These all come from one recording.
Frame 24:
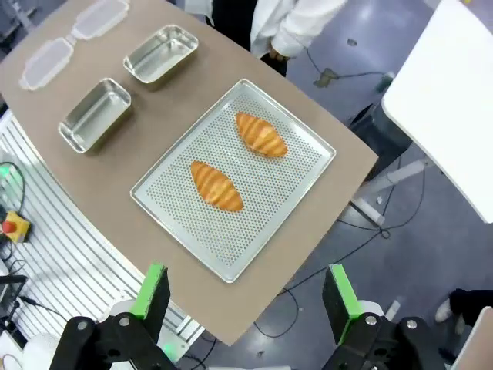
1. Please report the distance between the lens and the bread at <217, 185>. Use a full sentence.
The depth of the bread at <217, 185> is 58.4 cm.
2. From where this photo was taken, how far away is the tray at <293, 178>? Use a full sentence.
Looking through the camera, the tray at <293, 178> is about 65.1 cm away.
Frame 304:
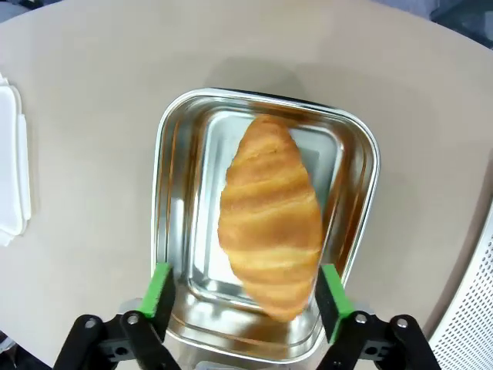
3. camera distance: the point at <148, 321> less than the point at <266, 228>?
yes
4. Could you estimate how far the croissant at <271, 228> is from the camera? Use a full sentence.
The croissant at <271, 228> has a depth from the camera of 16.9 cm.
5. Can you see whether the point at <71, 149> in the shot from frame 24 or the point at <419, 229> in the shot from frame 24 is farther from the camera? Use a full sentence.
Between the point at <71, 149> in the shot from frame 24 and the point at <419, 229> in the shot from frame 24, the object deeper in the scene is the point at <419, 229> in the shot from frame 24.
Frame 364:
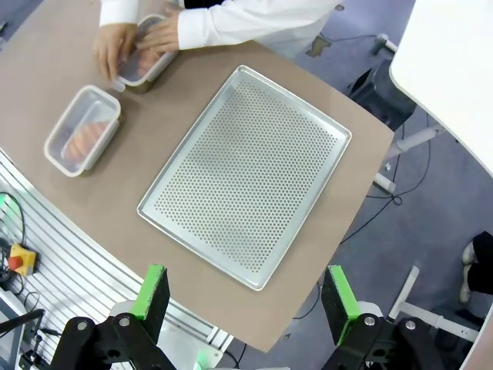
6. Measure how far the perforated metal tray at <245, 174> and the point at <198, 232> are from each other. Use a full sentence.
The perforated metal tray at <245, 174> and the point at <198, 232> sit about 15.6 cm from each other.
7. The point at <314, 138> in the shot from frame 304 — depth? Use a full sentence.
The camera sees the point at <314, 138> in the shot from frame 304 at a depth of 19.2 cm.
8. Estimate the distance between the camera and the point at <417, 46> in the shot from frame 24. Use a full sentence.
From the lens, the point at <417, 46> in the shot from frame 24 is about 80.6 cm away.
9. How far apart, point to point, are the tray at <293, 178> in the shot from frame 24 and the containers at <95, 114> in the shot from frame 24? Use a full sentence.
The distance separating the tray at <293, 178> in the shot from frame 24 and the containers at <95, 114> in the shot from frame 24 is roughly 53.5 cm.
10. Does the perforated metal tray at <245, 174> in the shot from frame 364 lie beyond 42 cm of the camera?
yes
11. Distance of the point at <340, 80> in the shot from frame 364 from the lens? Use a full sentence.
By my estimate, the point at <340, 80> in the shot from frame 364 is 161.6 cm from the camera.
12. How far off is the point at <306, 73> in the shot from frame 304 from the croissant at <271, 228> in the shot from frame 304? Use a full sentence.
Between the croissant at <271, 228> in the shot from frame 304 and the point at <306, 73> in the shot from frame 304, the distance is 11.1 cm.
